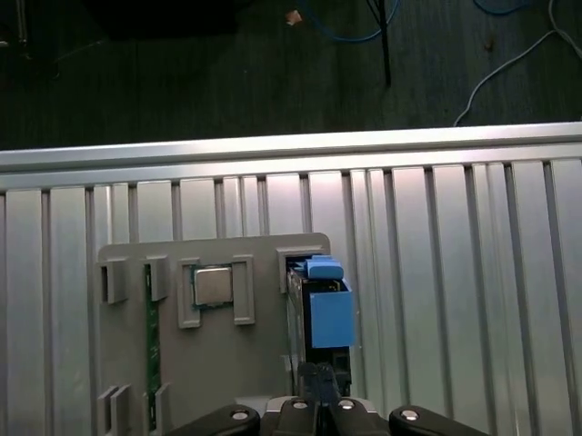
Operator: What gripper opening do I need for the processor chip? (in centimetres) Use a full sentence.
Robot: The width across the processor chip works out to 3.1 cm.
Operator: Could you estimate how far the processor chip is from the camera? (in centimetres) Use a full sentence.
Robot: The distance from the camera to the processor chip is 30.3 cm.
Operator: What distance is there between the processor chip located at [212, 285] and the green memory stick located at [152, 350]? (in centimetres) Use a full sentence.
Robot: Taking depth into account, the processor chip and the green memory stick are 6.9 cm apart.
